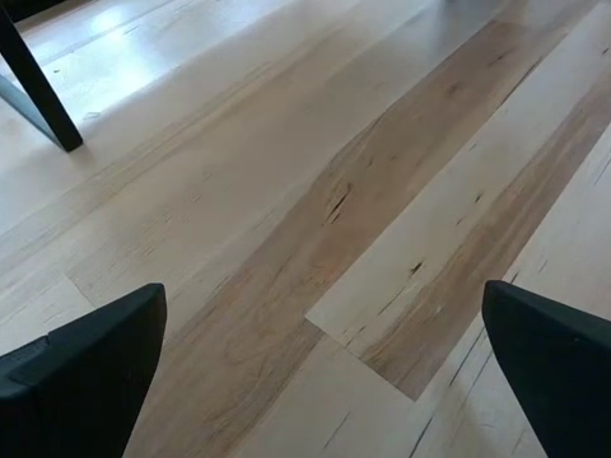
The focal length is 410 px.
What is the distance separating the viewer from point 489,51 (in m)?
0.243

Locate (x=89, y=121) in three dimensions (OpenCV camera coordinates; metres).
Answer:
(-0.125, -0.062, 0.232)

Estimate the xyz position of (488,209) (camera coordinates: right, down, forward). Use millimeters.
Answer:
(74, -8, 170)

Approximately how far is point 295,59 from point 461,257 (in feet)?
0.542

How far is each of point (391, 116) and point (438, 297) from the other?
104 mm

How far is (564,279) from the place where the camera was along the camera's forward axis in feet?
0.485

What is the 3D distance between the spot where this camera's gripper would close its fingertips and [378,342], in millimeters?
38

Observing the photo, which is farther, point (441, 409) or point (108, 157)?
point (108, 157)

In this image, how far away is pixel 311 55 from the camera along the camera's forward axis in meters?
0.257

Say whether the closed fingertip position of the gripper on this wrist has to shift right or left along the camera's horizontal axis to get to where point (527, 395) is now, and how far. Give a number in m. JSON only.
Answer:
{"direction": "right", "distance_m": 0.044}

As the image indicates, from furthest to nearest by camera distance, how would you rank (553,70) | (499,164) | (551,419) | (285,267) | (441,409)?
(553,70), (499,164), (285,267), (441,409), (551,419)

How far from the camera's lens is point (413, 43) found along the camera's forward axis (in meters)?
0.256

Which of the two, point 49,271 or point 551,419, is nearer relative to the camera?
point 551,419

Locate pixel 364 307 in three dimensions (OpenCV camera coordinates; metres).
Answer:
(0.021, 0.028, 0.146)

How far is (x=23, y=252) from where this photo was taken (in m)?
0.174

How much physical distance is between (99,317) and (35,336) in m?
0.090

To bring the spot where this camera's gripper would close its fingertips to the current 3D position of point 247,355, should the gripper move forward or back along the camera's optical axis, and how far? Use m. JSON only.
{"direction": "forward", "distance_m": 0.028}

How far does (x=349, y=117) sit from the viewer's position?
21.4 centimetres

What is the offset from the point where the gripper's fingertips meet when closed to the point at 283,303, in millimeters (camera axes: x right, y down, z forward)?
(-13, 7, 40)

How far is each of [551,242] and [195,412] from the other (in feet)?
0.462

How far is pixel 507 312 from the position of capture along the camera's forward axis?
97 millimetres

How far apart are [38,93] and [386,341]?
0.624 feet

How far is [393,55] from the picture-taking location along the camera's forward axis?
24.9 cm

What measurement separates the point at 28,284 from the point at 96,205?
0.045 m

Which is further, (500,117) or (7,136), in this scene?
(7,136)

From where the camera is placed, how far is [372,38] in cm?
26.3

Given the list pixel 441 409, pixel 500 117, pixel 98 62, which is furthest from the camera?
pixel 98 62
